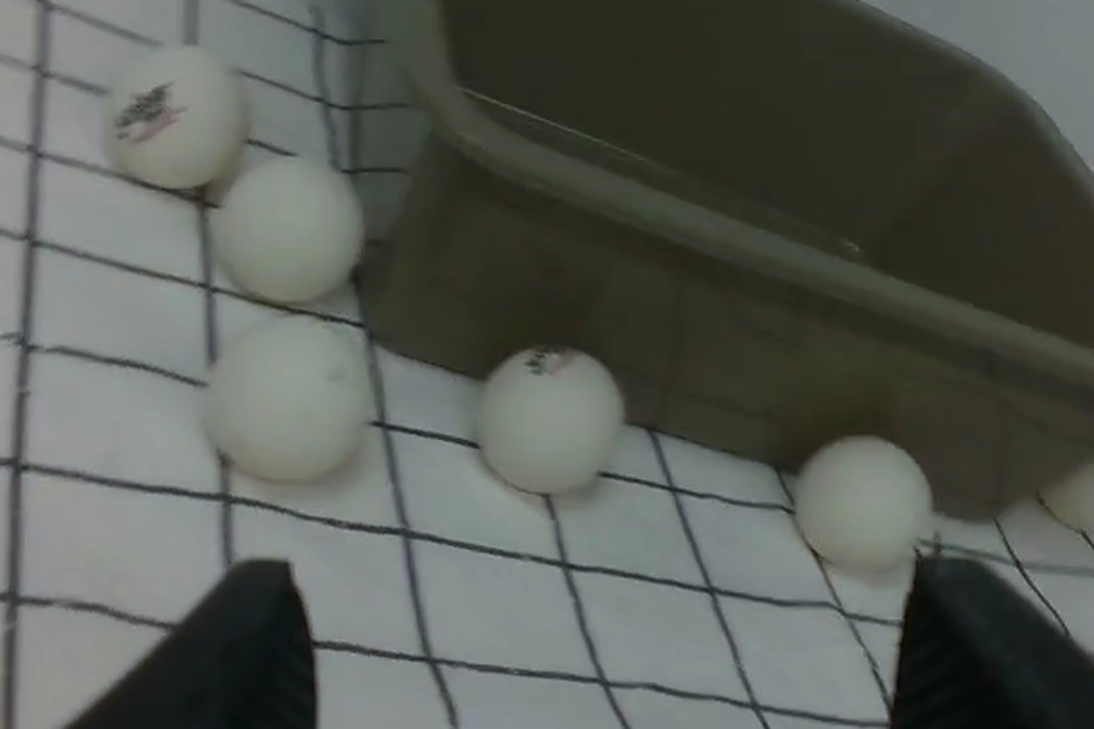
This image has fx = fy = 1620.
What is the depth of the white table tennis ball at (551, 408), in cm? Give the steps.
True size ≈ 3.9 cm
Edges: (531, 490), (566, 351)
Size in the image = sqrt((566 - 531)^2 + (490 - 351)^2) = 143 px
Depth = focal length * true size / size in the image = 1620 * 3.9 / 143 = 44.2 cm
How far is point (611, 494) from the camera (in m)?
0.47
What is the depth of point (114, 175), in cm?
47.5
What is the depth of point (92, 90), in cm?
50.4
